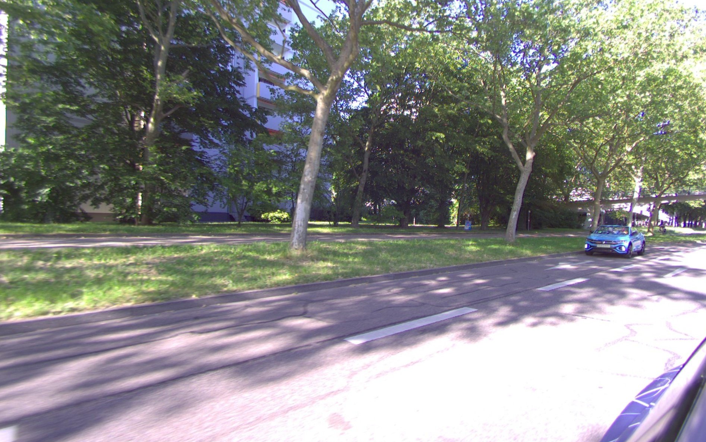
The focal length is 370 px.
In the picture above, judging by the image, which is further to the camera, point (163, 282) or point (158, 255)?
point (158, 255)

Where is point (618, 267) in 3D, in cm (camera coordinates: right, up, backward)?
(905, -151, -1281)

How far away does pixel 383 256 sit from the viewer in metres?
11.6

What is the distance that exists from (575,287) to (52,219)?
18468 millimetres

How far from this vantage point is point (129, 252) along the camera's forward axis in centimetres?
927

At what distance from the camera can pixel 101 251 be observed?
886 centimetres

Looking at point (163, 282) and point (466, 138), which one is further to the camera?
point (466, 138)

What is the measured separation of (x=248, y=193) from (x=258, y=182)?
2.35 feet

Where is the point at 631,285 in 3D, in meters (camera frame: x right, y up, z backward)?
(6.70, -1.50, -9.03)

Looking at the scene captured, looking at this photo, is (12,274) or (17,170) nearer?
(12,274)

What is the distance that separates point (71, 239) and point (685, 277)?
1816cm

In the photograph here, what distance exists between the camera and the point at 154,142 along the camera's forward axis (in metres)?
16.8

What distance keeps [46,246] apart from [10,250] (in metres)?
0.94

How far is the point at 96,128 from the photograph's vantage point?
16.9m

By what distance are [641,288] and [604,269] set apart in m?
3.56

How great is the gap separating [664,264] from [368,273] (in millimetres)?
12241

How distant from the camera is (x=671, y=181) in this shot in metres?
41.0

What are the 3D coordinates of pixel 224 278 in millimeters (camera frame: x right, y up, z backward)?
(-2638, -1132, -7549)

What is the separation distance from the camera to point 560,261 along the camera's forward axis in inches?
566

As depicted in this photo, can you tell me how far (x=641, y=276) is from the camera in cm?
1078

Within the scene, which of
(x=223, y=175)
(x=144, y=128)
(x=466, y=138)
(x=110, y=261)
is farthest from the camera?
(x=466, y=138)

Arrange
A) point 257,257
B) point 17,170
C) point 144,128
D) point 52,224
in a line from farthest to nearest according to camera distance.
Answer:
1. point 144,128
2. point 17,170
3. point 52,224
4. point 257,257

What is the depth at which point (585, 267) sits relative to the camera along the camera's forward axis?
493 inches
